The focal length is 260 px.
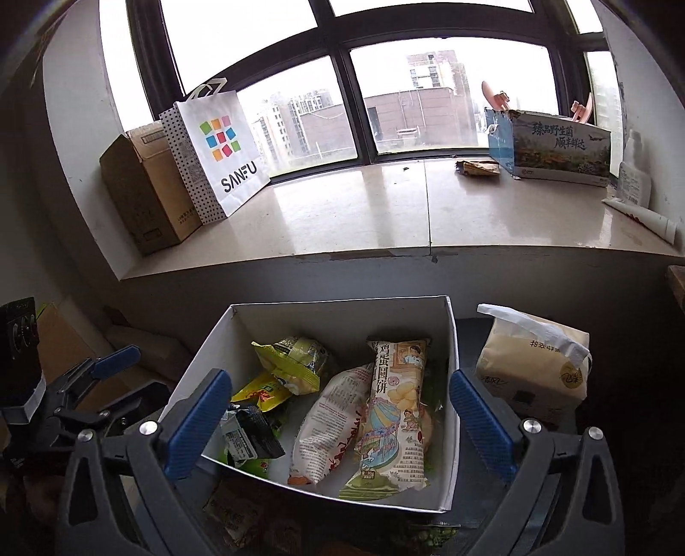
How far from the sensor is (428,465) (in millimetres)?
227

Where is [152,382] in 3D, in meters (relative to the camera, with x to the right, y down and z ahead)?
(-0.116, 0.055, 0.129)

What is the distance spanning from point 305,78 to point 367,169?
0.40 meters

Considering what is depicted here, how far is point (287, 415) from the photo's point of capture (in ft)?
1.05

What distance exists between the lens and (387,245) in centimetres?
35.0

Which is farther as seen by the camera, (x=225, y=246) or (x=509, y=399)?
(x=225, y=246)

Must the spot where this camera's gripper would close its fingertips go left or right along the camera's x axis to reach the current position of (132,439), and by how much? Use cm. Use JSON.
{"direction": "left", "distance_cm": 6.4}

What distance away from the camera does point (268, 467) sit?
0.27 m

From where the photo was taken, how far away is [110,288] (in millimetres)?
732

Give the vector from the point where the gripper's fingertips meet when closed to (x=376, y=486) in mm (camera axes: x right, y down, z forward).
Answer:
(31, 119, 42)

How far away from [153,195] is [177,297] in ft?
1.01

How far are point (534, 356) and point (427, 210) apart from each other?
0.948ft

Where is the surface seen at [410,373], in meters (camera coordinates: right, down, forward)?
(0.073, 0.077, 0.248)

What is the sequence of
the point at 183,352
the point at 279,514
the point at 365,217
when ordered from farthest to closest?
the point at 183,352, the point at 365,217, the point at 279,514

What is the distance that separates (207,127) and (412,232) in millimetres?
685

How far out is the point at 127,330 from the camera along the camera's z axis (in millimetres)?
869

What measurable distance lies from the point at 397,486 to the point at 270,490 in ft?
0.53

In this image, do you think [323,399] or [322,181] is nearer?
[323,399]

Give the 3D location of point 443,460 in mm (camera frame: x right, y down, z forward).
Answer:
(109, 170, 217)

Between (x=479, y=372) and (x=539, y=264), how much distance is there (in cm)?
17.7

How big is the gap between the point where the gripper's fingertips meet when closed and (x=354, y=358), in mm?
229

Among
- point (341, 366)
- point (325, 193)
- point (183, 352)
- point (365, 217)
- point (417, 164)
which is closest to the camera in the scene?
point (341, 366)

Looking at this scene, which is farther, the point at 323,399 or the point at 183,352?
the point at 183,352

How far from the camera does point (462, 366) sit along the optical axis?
0.32 m

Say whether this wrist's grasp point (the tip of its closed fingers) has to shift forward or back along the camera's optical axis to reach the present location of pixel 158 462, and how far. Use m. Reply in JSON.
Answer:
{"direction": "back", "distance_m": 0.081}

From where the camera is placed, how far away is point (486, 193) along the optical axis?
1.360ft

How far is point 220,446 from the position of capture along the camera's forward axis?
28.8 centimetres
